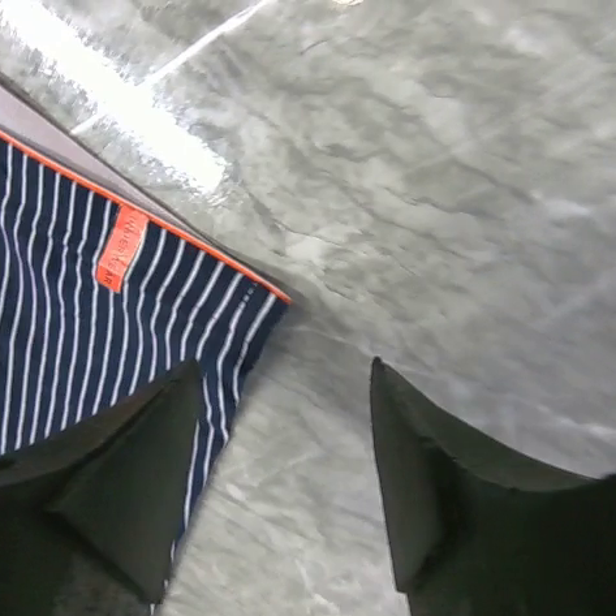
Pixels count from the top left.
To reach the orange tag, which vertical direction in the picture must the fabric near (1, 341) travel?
Up
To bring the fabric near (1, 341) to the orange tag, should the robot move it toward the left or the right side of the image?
Right
